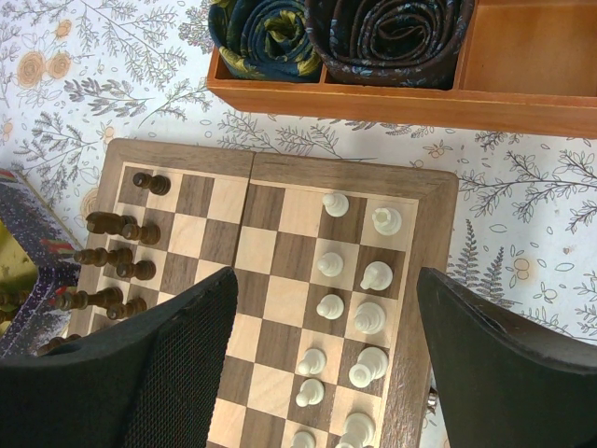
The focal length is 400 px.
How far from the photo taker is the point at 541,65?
0.251 metres

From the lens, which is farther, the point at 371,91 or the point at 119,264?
the point at 119,264

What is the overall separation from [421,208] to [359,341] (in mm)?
93

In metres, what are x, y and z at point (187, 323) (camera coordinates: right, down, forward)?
(-0.027, 0.024, 0.100)

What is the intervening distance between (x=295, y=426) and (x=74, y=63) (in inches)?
15.67

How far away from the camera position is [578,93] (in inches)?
9.46

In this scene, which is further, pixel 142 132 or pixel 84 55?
pixel 84 55

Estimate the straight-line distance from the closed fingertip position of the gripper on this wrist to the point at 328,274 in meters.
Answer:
0.115

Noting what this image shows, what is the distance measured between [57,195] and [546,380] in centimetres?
44.2

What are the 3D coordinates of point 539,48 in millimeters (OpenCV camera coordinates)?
(159, -116, 252)

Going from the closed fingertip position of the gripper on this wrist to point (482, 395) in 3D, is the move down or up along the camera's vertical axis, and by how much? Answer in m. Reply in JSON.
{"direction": "down", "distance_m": 0.018}

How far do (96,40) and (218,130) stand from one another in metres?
0.179

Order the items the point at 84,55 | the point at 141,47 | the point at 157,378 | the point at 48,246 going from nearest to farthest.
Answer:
the point at 157,378 → the point at 48,246 → the point at 141,47 → the point at 84,55

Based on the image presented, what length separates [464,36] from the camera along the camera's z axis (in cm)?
21.1

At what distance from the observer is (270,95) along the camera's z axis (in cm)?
28.2

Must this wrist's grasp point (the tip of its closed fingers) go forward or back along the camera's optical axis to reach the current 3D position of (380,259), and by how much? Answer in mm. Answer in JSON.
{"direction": "forward", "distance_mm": 106}

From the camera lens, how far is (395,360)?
0.802ft

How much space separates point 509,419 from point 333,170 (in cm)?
21.4

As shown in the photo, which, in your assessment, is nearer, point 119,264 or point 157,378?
point 157,378

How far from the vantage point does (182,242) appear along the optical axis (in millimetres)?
313

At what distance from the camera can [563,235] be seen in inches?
9.35

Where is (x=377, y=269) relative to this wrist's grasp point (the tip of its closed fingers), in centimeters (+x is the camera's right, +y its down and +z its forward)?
(3.6, 0.7, 8.7)

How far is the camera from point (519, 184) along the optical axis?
0.251 metres

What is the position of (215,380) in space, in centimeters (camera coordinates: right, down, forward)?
(-2.5, 4.8, 12.5)

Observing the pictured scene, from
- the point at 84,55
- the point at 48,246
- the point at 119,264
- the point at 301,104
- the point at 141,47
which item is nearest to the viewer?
the point at 301,104

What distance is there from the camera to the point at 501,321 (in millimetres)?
88

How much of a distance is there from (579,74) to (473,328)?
0.778ft
